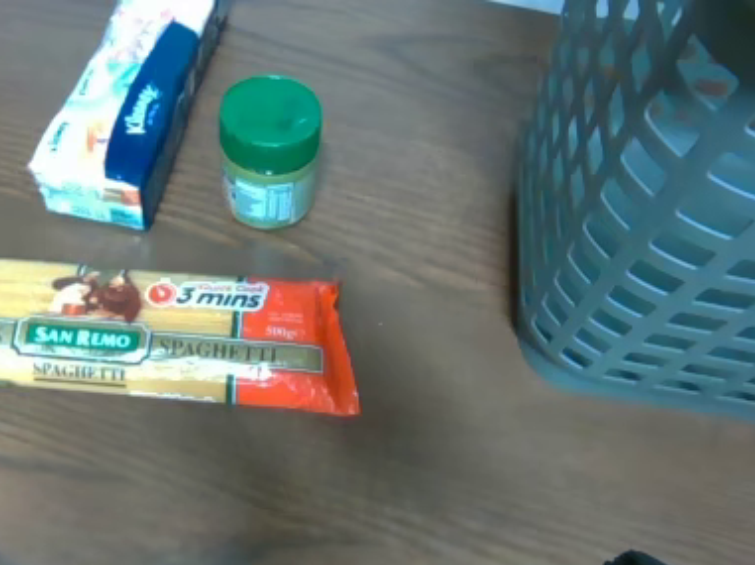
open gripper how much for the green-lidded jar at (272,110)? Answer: Something like 6.1cm.
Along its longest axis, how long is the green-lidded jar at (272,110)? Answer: around 9.9cm
